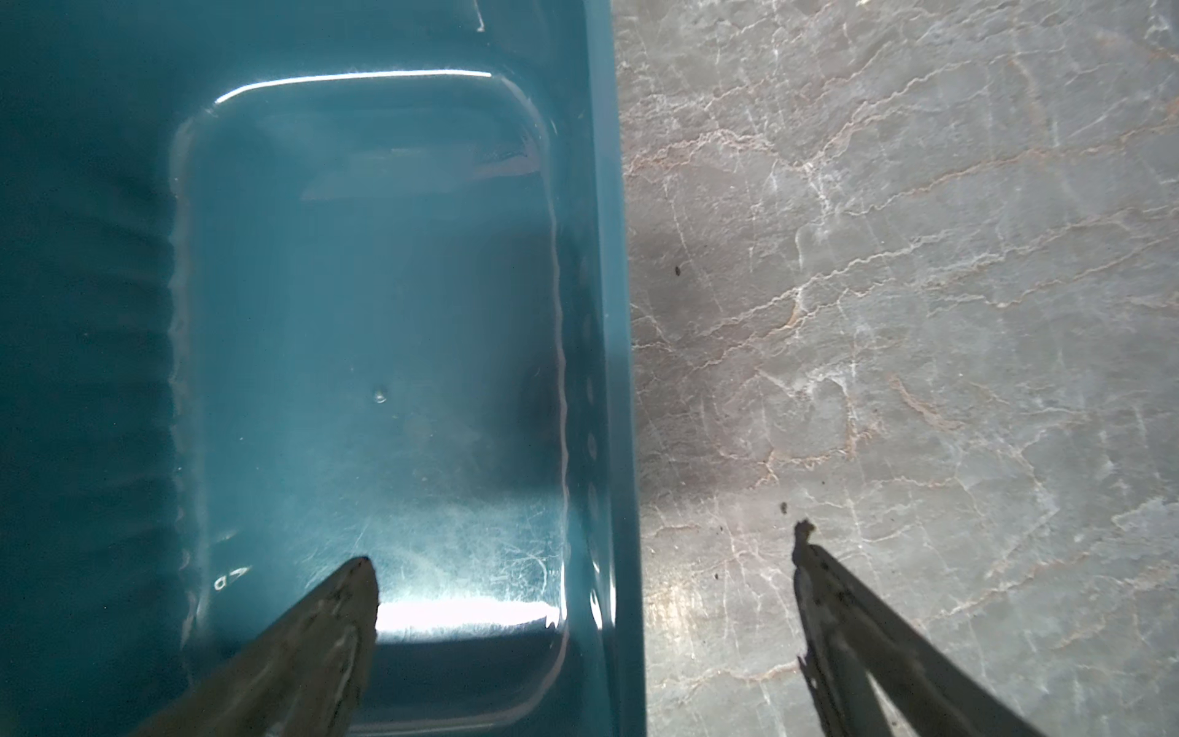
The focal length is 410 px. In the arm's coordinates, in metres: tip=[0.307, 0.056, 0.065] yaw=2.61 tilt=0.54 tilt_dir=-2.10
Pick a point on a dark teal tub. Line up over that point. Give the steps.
Dark teal tub: at (317, 339)
Spot straight below the gripper: (583, 523)
Gap right in the picture ~ -0.097 m
Gap up in the picture ~ 0.060 m
Picture right, in the arm's axes = (cos(yaw), sin(yaw)) = (cos(2.61), sin(2.61)) = (-0.862, 0.507)
Picture up, in the arm's axes = (-sin(yaw), cos(yaw)) = (-0.507, -0.862)
Move = gap right * picture right + gap up * picture up = -0.097 * (-0.862, 0.507) + 0.060 * (-0.507, -0.862) = (0.053, -0.101) m
New position = tip + move = (0.307, 0.056) + (0.053, -0.101) = (0.360, -0.045) m
Length of the move = sqrt(0.053**2 + (-0.101)**2) = 0.114 m
Already lined up (within 0.02 m)? 0.114 >= 0.02, so no
